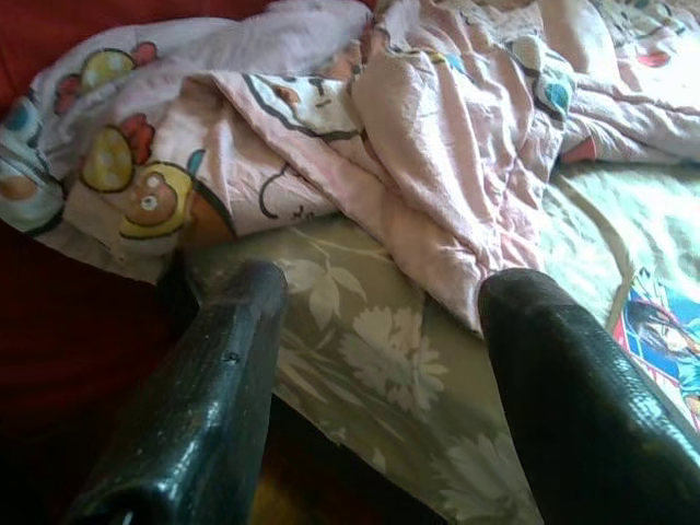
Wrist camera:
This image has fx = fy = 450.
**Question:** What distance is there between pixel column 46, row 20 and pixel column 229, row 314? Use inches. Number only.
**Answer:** 20.3

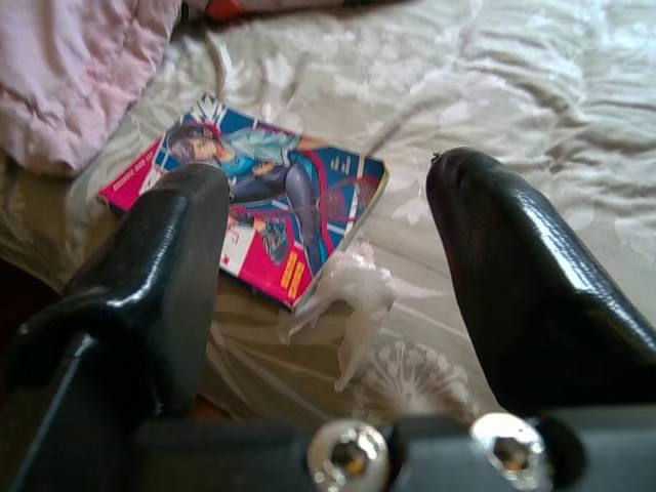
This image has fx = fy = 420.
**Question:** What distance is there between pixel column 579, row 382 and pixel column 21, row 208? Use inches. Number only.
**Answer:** 18.9

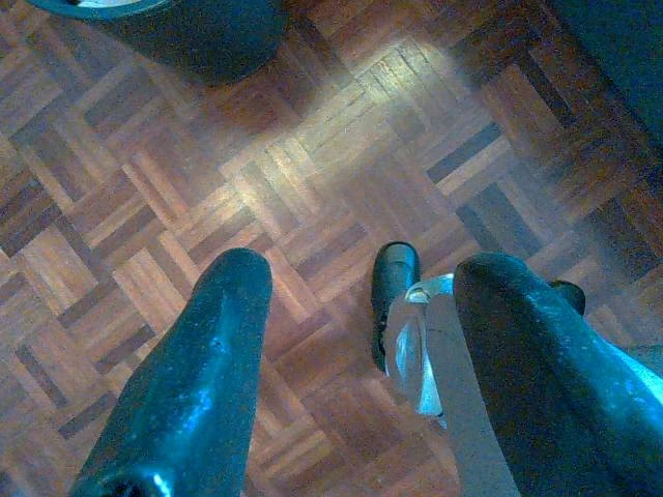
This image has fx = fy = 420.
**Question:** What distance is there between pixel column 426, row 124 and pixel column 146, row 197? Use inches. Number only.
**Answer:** 17.8

